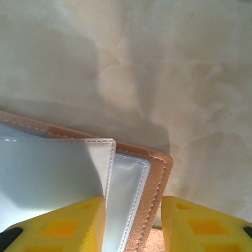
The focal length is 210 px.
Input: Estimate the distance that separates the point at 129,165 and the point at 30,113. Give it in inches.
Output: I get 2 inches.
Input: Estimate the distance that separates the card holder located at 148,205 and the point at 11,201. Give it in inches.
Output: I get 2 inches.
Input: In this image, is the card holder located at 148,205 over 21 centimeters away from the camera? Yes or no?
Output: No.
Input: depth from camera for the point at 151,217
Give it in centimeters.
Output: The point at 151,217 sits about 10 centimeters away.
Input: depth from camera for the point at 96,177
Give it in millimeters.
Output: About 90 millimeters from the camera.
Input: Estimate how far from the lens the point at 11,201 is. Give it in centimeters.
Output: Roughly 8 centimeters.
